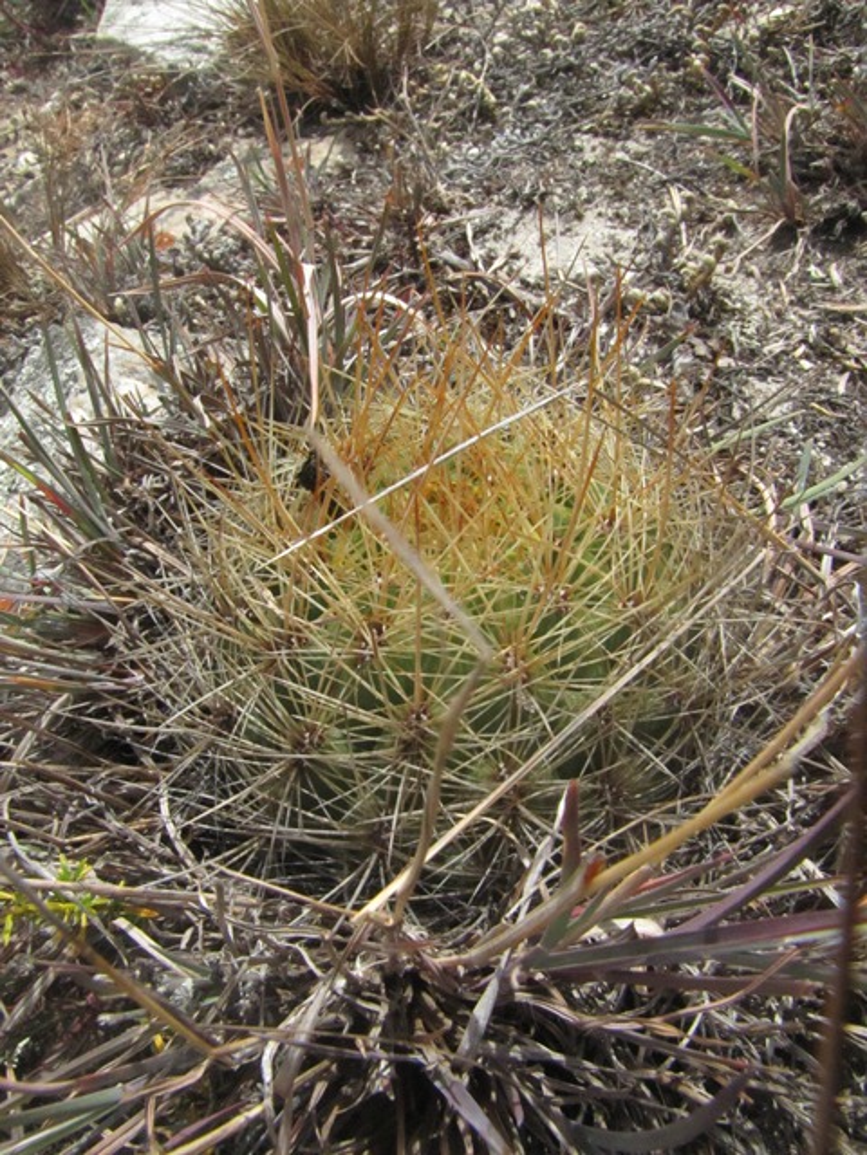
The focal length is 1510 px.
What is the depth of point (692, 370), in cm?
66.6
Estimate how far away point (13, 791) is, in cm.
52.2
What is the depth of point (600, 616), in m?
0.48
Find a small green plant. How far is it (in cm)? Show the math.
Location: (755, 143)
Endpoints: (705, 71), (804, 221)
Size in pixels = sqrt((804 - 705)**2 + (221 - 71)**2) = 180 px
True size ~ 8.5 cm
Depth = focal length * true size / size in pixels = 1510 * 8.5 / 180 = 71.3 cm
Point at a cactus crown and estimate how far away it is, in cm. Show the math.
Location: (401, 661)
Endpoints: (185, 715), (721, 498)
Size in pixels = sqrt((721 - 185)**2 + (715 - 498)**2) = 578 px
True size ~ 19.0 cm
Depth = focal length * true size / size in pixels = 1510 * 19.0 / 578 = 49.6 cm
